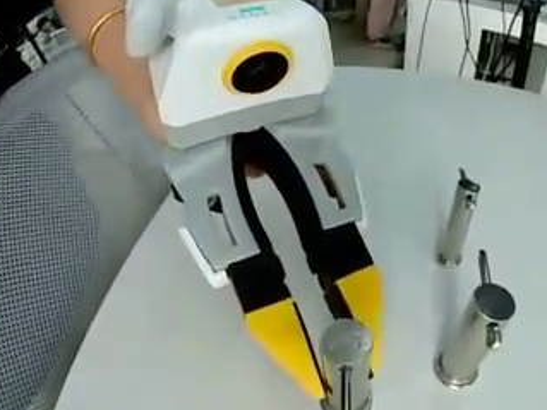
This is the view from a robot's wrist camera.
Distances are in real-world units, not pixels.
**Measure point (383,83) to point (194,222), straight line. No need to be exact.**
approximately 42 centimetres

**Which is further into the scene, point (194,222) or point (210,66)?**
point (194,222)

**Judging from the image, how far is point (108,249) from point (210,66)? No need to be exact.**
approximately 24 centimetres

